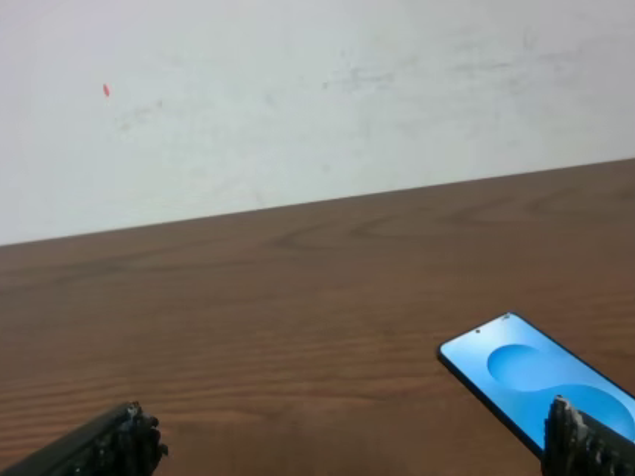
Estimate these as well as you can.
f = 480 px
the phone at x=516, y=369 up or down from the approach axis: down
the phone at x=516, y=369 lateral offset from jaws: 11cm to the right
